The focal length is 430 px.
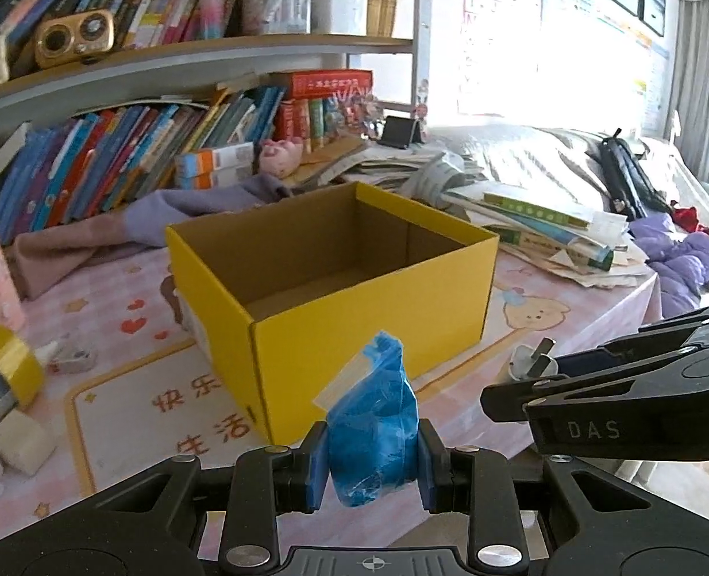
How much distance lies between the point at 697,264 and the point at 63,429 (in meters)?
1.753

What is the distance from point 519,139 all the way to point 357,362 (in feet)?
4.731

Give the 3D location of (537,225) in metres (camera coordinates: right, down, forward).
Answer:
(0.278, -0.100, 0.611)

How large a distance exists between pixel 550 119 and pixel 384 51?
1.146m

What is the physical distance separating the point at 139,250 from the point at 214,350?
15.12 inches

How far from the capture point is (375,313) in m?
0.308

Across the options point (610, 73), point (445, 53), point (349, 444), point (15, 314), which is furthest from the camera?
point (610, 73)

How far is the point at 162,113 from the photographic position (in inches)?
28.25

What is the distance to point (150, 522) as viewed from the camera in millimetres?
63

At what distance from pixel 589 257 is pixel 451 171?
28.2 centimetres

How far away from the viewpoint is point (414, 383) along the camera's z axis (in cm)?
37.8

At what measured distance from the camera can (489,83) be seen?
4.726 ft

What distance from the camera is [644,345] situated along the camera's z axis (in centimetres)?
16.7

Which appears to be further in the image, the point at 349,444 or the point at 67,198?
the point at 67,198

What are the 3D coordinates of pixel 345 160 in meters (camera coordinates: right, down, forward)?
(-0.018, -0.239, 0.781)

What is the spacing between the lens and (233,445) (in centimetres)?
31.6

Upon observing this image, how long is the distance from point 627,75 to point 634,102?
23.1cm

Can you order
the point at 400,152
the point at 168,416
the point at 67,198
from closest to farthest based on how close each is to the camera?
1. the point at 168,416
2. the point at 67,198
3. the point at 400,152

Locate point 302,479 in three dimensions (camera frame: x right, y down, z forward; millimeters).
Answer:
(-13, 47, 99)

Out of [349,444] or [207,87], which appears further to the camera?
[207,87]

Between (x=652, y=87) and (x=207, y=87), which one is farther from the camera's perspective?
(x=652, y=87)

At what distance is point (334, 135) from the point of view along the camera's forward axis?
2.958 ft

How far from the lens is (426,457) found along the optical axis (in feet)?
0.356
